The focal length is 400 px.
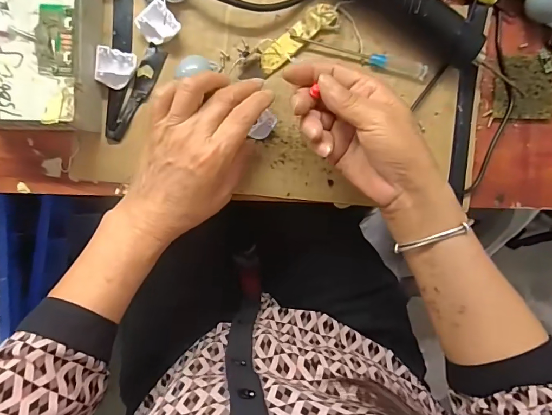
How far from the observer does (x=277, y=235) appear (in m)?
0.514

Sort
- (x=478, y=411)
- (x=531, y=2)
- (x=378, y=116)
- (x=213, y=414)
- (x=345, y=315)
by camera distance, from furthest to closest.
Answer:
(x=345, y=315)
(x=531, y=2)
(x=478, y=411)
(x=378, y=116)
(x=213, y=414)

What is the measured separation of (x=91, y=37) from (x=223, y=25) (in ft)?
0.367

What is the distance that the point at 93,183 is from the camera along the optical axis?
1.179ft

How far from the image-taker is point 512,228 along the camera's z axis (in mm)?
597

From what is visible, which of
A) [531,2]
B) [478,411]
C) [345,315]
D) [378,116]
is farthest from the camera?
[345,315]

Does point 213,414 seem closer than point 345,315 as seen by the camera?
Yes

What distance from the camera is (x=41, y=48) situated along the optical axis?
0.979 ft

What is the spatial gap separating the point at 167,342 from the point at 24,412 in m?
0.240

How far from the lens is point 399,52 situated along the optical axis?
14.62 inches

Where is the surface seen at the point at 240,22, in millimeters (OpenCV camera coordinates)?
(-32, -166, 361)

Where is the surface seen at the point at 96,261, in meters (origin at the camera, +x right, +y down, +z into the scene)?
(-0.137, 0.042, 0.302)

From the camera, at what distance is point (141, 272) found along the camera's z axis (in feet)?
1.020

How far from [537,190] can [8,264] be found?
26.84 inches

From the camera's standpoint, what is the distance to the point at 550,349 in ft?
1.057

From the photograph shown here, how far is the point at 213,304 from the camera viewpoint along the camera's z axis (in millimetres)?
507

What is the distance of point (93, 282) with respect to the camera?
11.62 inches

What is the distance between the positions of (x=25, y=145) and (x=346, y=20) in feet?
1.011

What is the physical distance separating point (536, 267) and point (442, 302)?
534 millimetres

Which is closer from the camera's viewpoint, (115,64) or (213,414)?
(213,414)

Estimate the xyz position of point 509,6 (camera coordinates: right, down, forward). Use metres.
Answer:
(0.220, -0.189, 0.383)

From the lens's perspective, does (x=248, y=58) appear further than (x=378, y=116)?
Yes

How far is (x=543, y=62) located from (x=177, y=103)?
34.3 centimetres
